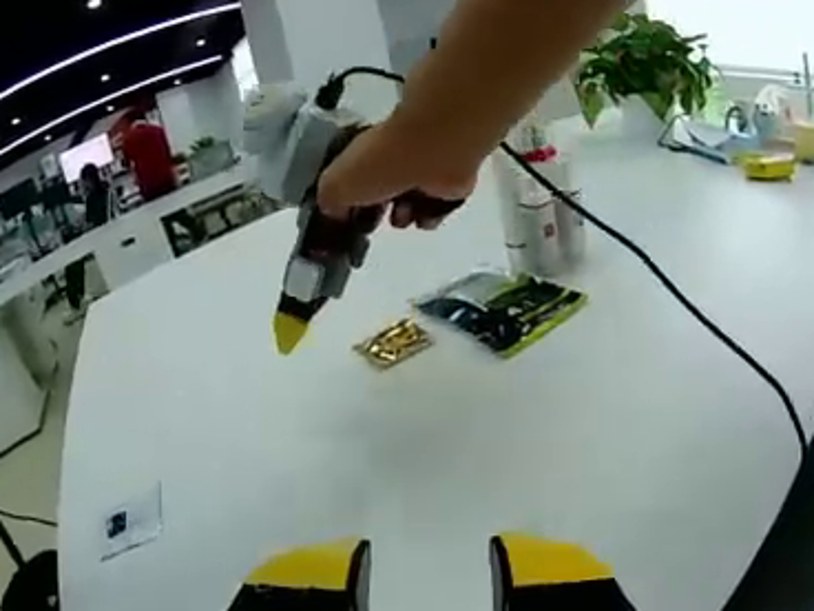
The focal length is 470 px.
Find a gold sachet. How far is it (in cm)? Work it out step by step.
Position in the image: (397, 344)
Opposite edges: (367, 361), (422, 328)
Apparent span = √((422 - 367)² + (361 - 328)²) = 64 px
Physical span ≈ 6.3 cm
Distance = focal length × physical span / apparent span = 470 × 6.3 / 64 = 46.3 cm
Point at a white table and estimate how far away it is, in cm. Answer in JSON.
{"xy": [359, 452], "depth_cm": 31.9}
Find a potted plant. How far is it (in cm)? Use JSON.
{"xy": [646, 63], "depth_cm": 86.3}
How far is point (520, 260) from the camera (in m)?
0.495
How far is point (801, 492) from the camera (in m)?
0.192
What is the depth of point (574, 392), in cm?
32.5
